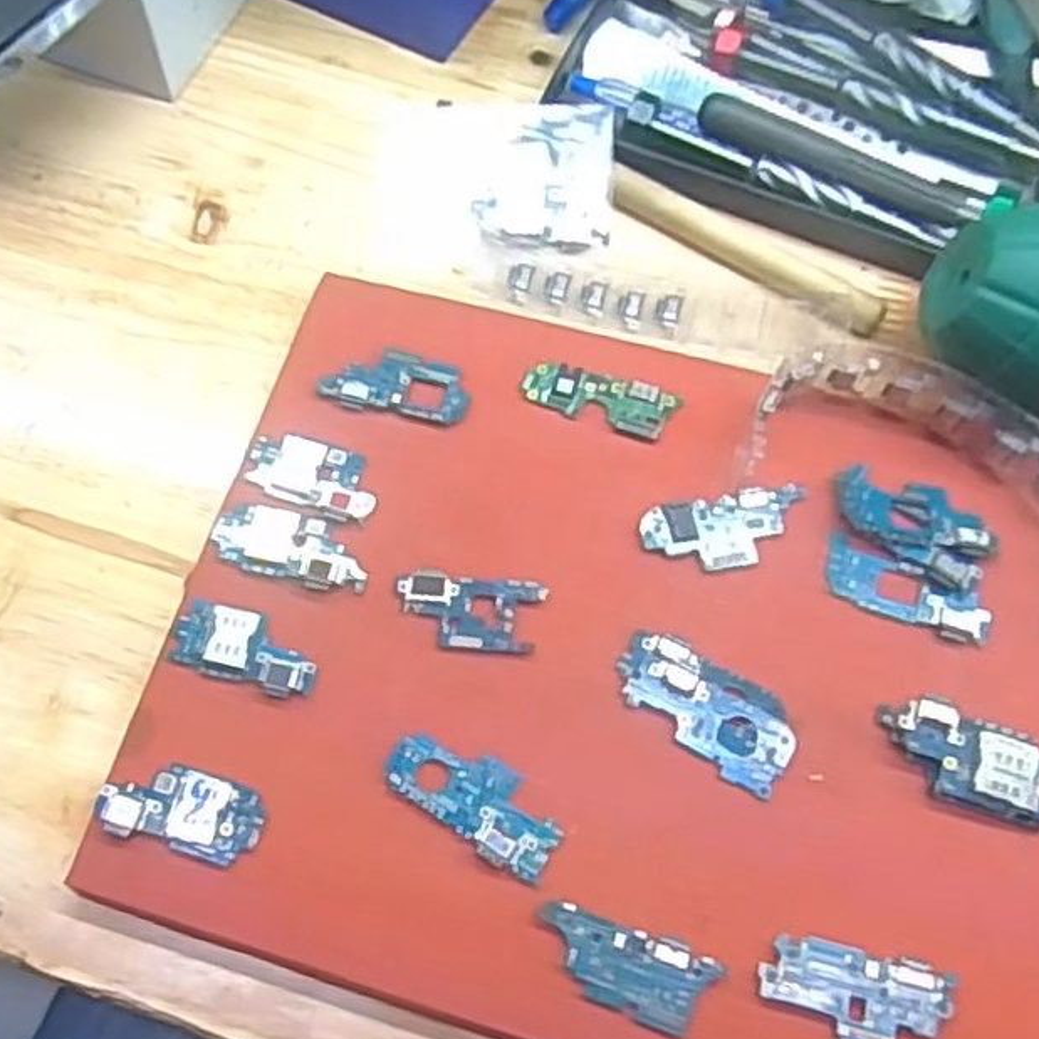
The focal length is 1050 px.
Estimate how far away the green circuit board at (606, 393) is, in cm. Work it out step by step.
Endpoints: (524, 374), (669, 420)
Real span ≈ 4.4 cm
Span in the image = √((669 − 524)² + (420 − 374)²) = 152 px
Distance from the camera = focal length × real span ÷ span in the image = 1050 × 4.4 ÷ 152 = 30.4 cm
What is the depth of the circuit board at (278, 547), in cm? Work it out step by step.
Endpoints: (210, 532), (366, 574)
Real span ≈ 4.4 cm
Span in the image = √((366 − 210)² + (574 − 532)²) = 162 px
Distance from the camera = focal length × real span ÷ span in the image = 1050 × 4.4 ÷ 162 = 28.5 cm
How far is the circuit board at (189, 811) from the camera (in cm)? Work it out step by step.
Endpoints: (101, 789), (261, 833)
Real span ≈ 4.1 cm
Span in the image = √((261 − 101)² + (833 − 789)²) = 166 px
Distance from the camera = focal length × real span ÷ span in the image = 1050 × 4.1 ÷ 166 = 25.9 cm
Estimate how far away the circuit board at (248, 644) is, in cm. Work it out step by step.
Endpoints: (173, 625), (316, 671)
Real span ≈ 4.0 cm
Span in the image = √((316 − 173)² + (671 − 625)²) = 150 px
Distance from the camera = focal length × real span ÷ span in the image = 1050 × 4.0 ÷ 150 = 28.0 cm
